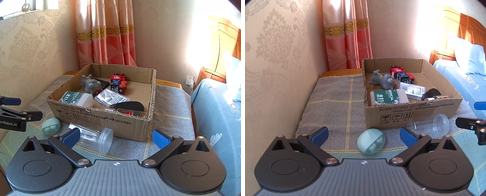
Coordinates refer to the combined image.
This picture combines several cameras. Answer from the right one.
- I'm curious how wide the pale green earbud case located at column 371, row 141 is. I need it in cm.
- From the image, the width of the pale green earbud case located at column 371, row 141 is estimated at 5.9 cm.
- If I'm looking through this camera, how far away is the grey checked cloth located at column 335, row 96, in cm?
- In this image, the depth of the grey checked cloth located at column 335, row 96 is roughly 33.5 cm.
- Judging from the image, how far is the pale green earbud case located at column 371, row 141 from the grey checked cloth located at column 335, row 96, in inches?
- The distance of the pale green earbud case located at column 371, row 141 from the grey checked cloth located at column 335, row 96 is about 7.4 in.
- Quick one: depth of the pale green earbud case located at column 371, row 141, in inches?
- The pale green earbud case located at column 371, row 141 has a depth from the camera of 8.2 in.
